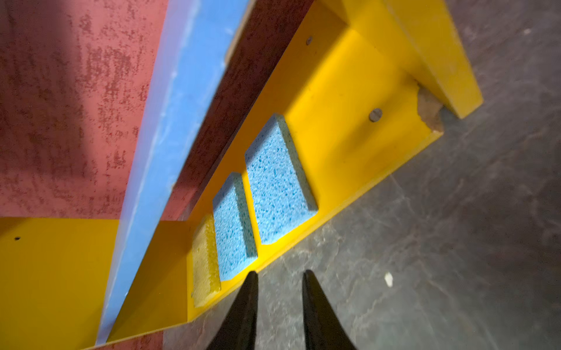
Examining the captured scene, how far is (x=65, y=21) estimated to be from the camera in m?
0.223

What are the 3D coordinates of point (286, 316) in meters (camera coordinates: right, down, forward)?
(0.010, 0.137, 0.198)

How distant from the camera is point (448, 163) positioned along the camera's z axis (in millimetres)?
117

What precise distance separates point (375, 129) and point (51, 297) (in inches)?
19.57

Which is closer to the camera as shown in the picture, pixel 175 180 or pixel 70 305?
pixel 175 180

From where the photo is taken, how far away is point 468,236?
10.6cm

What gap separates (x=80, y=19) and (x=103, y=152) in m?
0.232

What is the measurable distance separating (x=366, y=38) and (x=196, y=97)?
0.510ft

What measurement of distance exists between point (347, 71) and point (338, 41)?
1.40 inches

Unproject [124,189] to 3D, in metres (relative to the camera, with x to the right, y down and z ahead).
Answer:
(-0.379, 0.042, 0.489)

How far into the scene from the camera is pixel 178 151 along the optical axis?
0.075m

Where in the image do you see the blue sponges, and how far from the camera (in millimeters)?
(279,178), 201 millimeters

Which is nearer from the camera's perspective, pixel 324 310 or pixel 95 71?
pixel 324 310

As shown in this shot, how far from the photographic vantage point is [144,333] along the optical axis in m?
0.339

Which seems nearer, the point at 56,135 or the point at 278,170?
the point at 278,170

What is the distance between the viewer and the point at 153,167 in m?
0.077

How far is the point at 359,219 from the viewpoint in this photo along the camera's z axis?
0.155 m

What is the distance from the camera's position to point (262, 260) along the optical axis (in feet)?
0.734
